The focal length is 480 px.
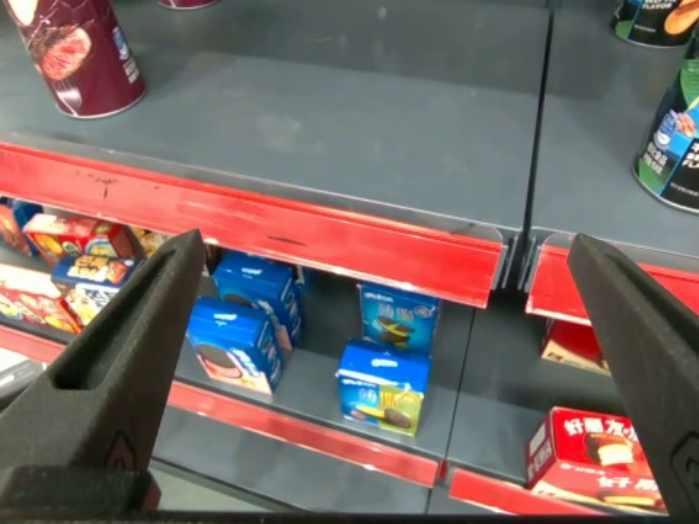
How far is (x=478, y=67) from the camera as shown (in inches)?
14.71

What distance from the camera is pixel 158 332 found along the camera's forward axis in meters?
0.094

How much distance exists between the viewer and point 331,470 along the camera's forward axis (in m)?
0.814

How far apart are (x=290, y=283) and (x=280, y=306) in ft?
0.125

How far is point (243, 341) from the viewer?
58.2cm

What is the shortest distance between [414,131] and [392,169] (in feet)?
0.138

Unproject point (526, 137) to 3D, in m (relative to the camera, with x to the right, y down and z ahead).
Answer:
(0.118, -0.083, 0.314)

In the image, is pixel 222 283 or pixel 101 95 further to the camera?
pixel 222 283

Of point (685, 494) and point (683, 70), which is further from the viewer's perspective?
point (683, 70)

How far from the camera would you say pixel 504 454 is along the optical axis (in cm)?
60.1

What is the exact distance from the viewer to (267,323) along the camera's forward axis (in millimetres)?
605

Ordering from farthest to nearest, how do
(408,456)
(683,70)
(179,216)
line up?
(408,456) → (179,216) → (683,70)

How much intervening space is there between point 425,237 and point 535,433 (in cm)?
41.0

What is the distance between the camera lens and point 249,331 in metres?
0.588

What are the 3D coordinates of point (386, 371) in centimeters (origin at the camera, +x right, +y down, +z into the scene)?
(4.2, 12.5, 53.9)

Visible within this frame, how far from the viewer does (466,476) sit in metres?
0.603

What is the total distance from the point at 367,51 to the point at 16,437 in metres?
0.394

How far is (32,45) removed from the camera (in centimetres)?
31.8

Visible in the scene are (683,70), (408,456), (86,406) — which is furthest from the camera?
(408,456)

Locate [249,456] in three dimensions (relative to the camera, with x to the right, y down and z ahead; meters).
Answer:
(-0.176, 0.344, 0.843)

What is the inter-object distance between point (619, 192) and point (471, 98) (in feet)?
0.418

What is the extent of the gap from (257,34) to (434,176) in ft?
0.815

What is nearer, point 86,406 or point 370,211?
point 86,406
